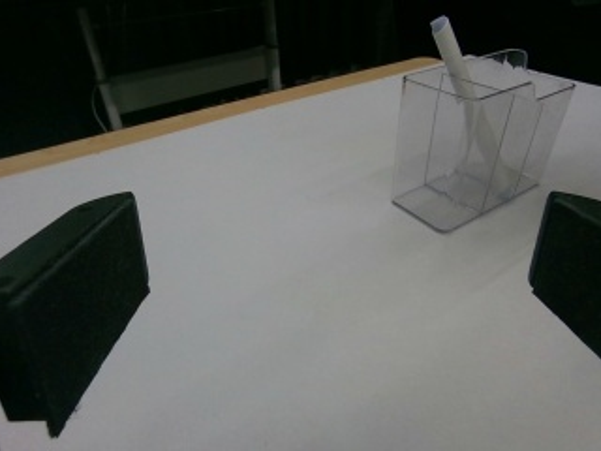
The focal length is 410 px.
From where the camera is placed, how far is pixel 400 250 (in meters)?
0.293

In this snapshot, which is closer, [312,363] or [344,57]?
[312,363]

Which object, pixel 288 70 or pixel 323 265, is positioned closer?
pixel 323 265

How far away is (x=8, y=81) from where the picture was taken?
1609 mm

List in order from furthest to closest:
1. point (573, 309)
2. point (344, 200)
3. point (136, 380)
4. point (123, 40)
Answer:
1. point (123, 40)
2. point (344, 200)
3. point (136, 380)
4. point (573, 309)

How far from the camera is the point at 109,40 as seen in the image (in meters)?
1.718

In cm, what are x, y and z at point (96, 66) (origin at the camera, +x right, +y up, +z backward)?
(-75.2, 58.7, -151.4)

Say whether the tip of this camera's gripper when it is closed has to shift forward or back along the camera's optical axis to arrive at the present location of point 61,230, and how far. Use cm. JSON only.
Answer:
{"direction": "back", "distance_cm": 3.8}

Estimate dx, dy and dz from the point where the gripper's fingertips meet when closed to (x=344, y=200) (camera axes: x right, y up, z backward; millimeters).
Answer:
(26, 24, -240)

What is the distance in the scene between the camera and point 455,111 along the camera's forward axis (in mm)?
259

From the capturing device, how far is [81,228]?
73 mm

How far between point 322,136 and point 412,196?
6.37 inches

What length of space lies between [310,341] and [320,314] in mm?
20

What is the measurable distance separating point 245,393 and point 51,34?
1829 mm

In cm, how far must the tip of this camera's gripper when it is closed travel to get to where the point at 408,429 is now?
12.7

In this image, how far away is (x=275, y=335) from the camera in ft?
0.783

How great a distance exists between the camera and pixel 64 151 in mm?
495

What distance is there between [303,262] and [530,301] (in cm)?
14.7

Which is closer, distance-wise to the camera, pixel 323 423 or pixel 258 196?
pixel 323 423

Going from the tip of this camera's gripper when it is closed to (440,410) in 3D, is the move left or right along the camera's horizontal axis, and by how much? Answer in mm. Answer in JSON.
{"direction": "right", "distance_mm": 56}

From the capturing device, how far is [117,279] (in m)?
0.079

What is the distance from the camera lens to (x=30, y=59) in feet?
5.211

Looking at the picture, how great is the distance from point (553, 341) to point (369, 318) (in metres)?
0.102

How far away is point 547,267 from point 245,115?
1.518ft

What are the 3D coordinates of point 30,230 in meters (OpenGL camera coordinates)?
(-0.219, -0.004, -0.334)

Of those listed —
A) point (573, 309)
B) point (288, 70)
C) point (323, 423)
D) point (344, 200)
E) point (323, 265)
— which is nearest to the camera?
point (573, 309)

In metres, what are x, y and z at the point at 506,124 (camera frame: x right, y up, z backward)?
(0.140, 0.068, -0.274)
